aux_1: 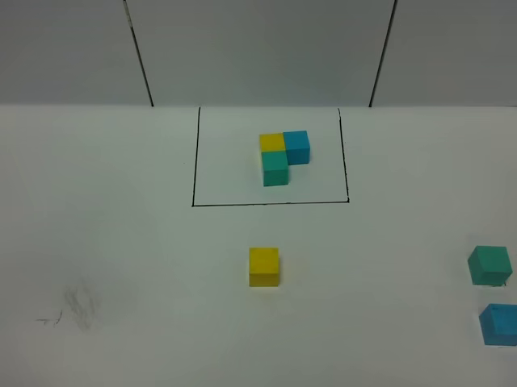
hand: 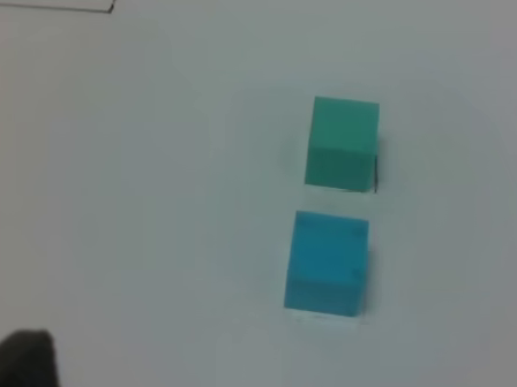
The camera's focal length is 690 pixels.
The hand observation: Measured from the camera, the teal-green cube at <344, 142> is 39.8 centimetres away.
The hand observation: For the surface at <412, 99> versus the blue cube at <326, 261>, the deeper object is the surface at <412, 99>.
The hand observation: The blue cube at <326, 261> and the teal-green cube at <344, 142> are 7.6 centimetres apart.
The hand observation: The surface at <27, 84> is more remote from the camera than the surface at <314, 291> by 11.1 centimetres.
